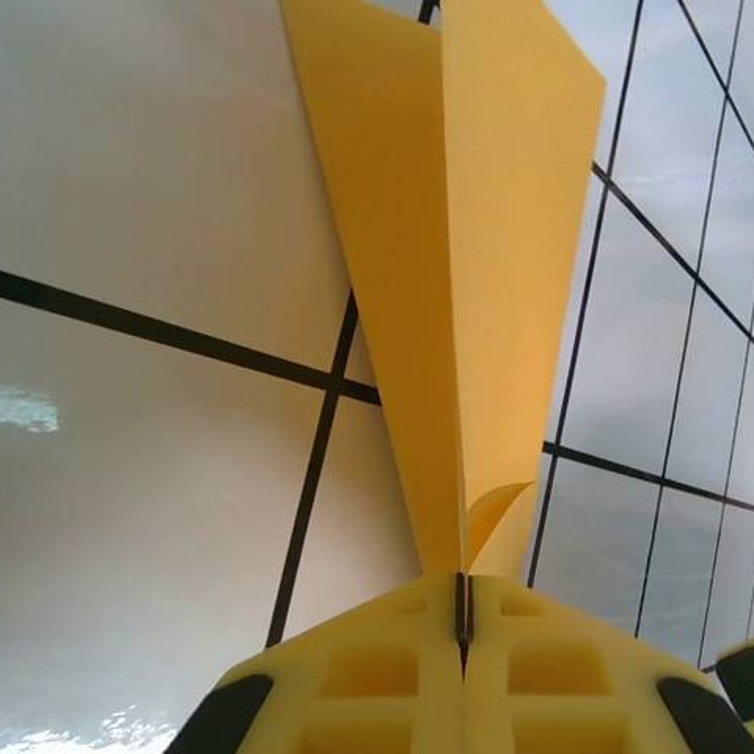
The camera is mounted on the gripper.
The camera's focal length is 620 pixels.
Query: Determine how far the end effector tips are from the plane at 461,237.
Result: 9.2 cm.
